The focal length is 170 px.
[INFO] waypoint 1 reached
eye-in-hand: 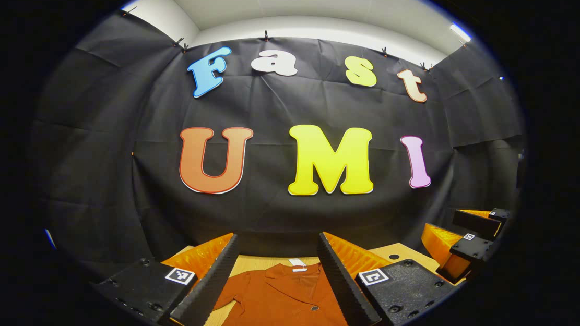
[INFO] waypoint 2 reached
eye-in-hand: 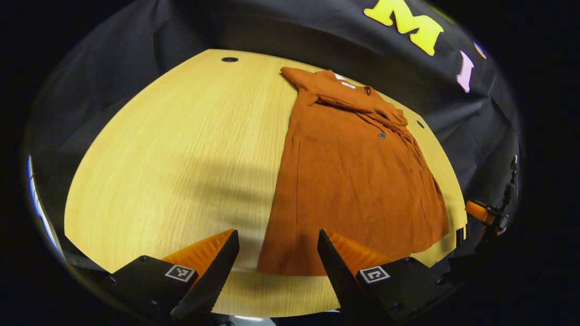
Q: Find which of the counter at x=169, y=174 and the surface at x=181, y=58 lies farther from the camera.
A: surface at x=181, y=58
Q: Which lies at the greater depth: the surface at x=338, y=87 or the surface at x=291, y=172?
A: surface at x=338, y=87
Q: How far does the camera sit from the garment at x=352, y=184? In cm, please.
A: 24.6
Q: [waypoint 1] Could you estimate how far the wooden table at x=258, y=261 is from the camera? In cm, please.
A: 56.2
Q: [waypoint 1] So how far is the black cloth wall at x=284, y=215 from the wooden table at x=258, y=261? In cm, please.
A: 26.2
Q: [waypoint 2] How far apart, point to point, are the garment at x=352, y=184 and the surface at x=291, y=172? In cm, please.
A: 10.0
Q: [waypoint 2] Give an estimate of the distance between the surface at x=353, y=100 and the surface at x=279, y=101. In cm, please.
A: 19.8
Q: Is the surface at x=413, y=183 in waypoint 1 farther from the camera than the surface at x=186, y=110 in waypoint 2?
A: Yep
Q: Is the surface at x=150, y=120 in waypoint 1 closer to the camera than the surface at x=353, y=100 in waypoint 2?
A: Nope
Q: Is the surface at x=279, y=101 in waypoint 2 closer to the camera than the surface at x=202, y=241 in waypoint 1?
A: Yep
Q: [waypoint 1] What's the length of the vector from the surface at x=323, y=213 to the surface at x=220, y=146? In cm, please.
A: 49.1
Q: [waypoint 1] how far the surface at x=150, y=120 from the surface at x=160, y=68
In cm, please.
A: 38.9
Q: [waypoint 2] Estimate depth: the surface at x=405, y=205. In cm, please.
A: 25.3
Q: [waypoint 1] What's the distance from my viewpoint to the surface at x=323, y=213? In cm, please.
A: 58.8
